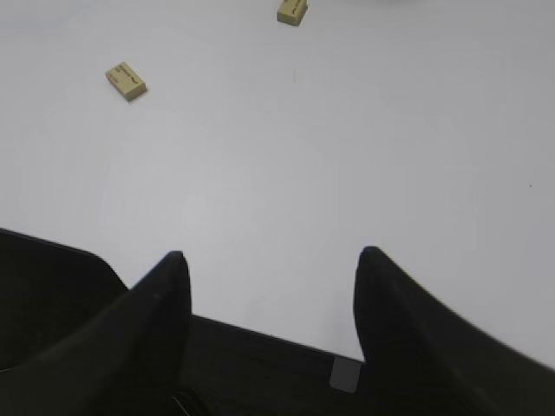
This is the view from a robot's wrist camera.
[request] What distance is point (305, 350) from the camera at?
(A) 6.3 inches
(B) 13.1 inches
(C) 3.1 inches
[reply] (B)
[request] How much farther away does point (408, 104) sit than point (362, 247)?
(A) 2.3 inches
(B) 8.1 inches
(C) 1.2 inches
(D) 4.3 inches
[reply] (A)
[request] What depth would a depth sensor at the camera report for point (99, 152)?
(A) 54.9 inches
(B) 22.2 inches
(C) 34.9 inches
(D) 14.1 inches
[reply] (D)
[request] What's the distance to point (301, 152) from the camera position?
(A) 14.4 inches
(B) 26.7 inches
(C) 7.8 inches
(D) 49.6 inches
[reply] (A)
